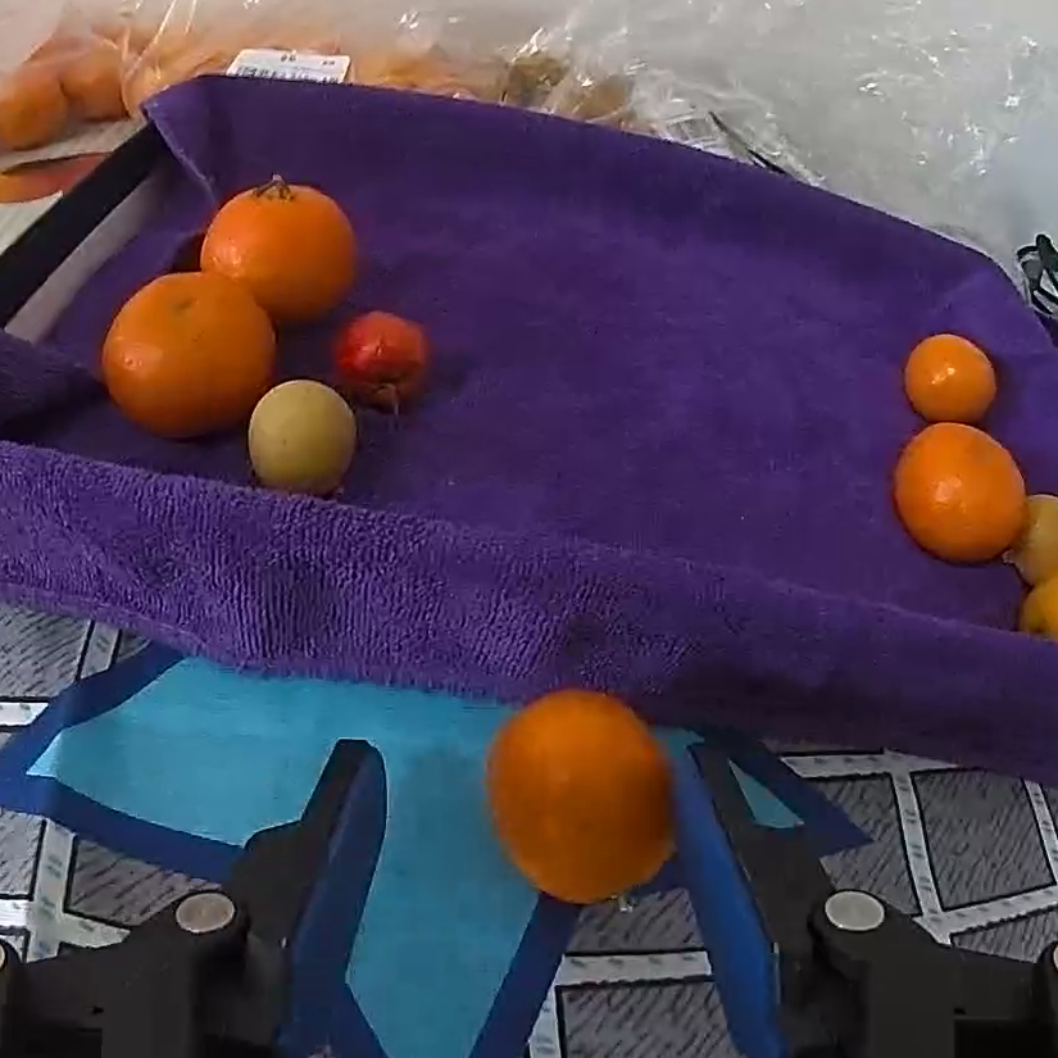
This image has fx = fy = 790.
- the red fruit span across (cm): 2.2
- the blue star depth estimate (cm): 13.1
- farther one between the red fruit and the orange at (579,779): red fruit
